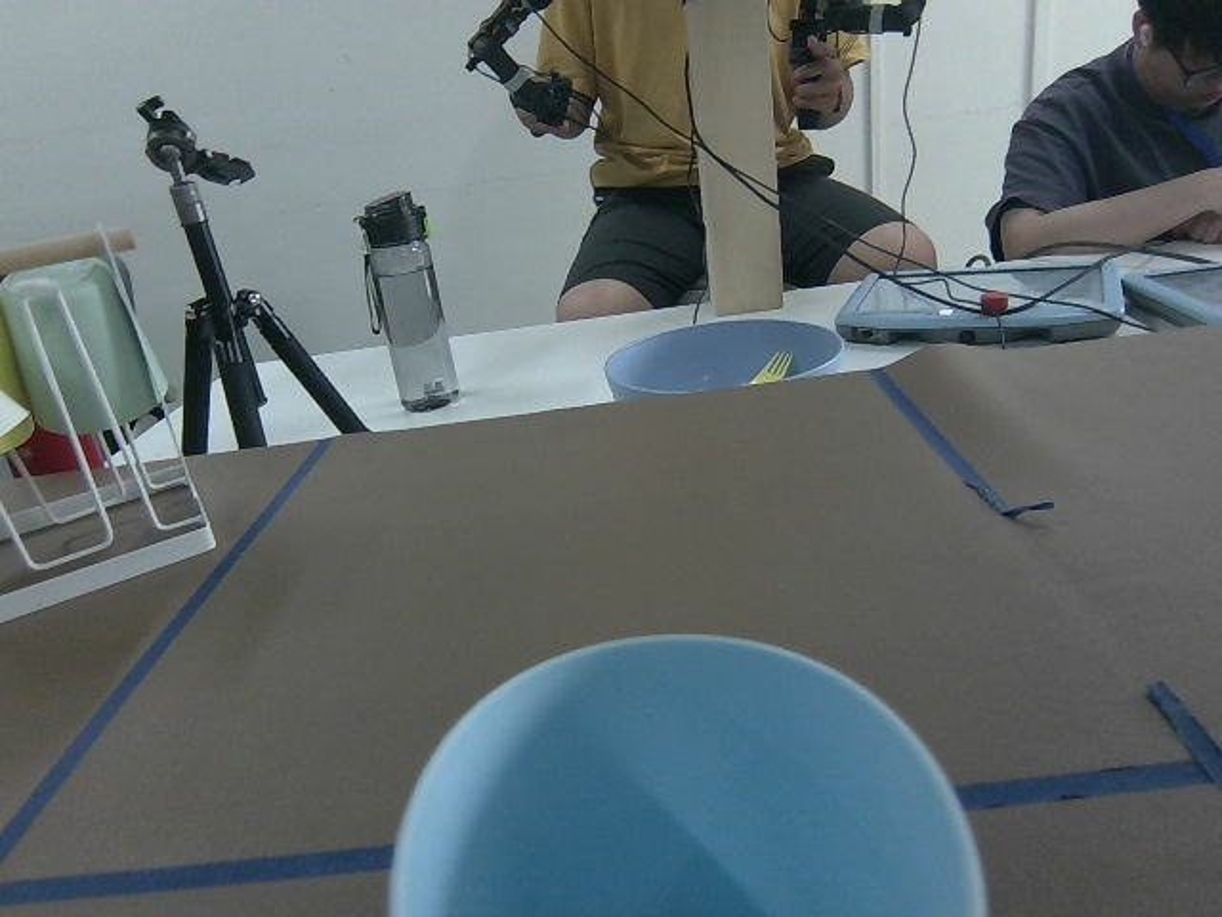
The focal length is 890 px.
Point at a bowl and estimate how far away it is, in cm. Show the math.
Location: (718, 354)
Edge pixels: (606, 371), (841, 338)
Size in pixels = √((841 - 606)² + (371 - 338)²) = 237 px
Physical size ≈ 19.5 cm
Distance = focal length · physical size / size in pixels = 890 · 19.5 / 237 = 73.2 cm
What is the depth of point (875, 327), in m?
0.993
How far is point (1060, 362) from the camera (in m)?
0.595
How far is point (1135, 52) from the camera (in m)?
1.292
